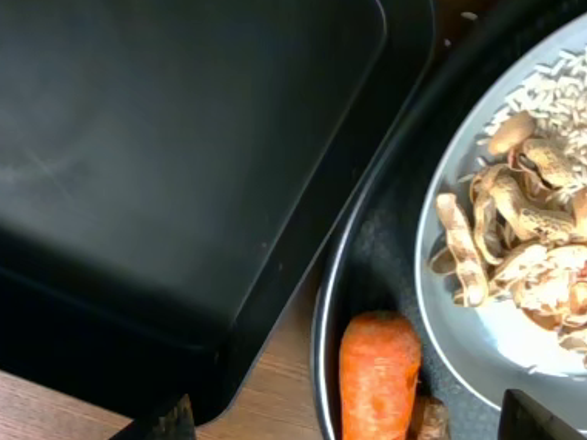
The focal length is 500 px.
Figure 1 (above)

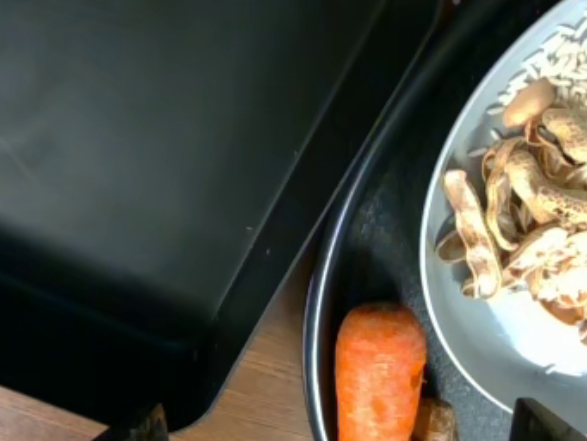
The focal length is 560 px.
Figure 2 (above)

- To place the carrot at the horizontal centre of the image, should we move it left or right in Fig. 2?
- Left
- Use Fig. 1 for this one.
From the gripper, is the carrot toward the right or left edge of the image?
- Right
